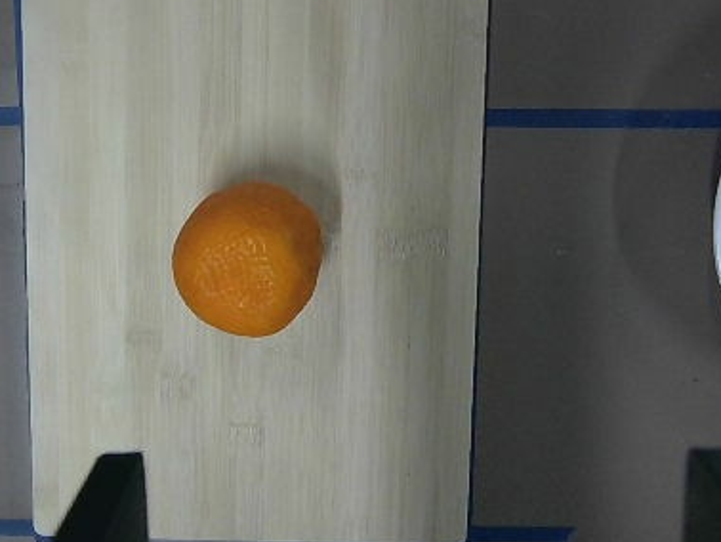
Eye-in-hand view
**the orange broader than 3 cm
Write 1 for yes and 0 for no.**
1

